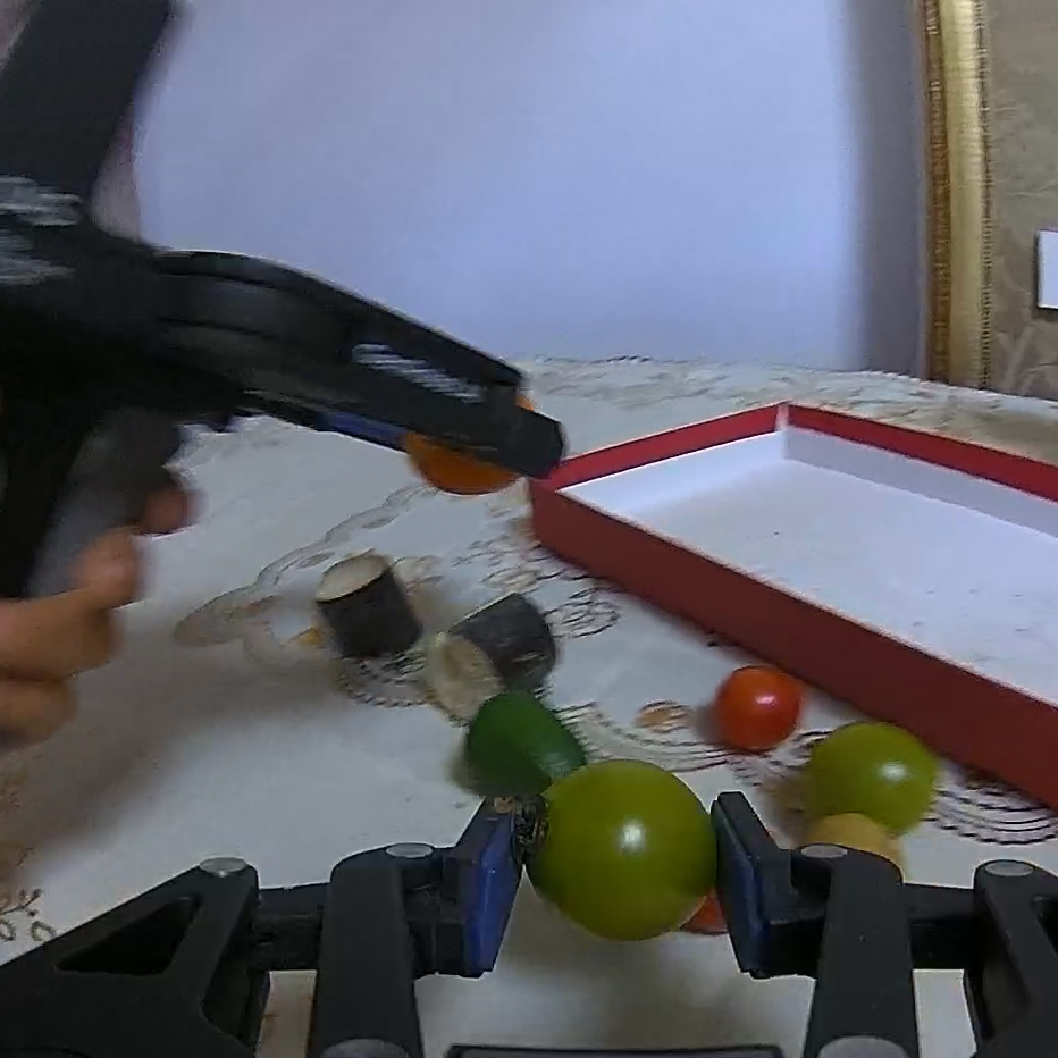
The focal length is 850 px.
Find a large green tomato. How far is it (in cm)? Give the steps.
Position in the image: (622, 851)
Edges: (610, 939), (644, 762)
Apparent size = √((644 − 610)² + (939 − 762)²) = 180 px
True size ≈ 2.8 cm
Distance = focal length × true size / apparent size = 850 × 2.8 / 180 = 13.2 cm
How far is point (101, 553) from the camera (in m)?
0.154
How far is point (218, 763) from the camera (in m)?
0.263
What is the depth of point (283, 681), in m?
0.310
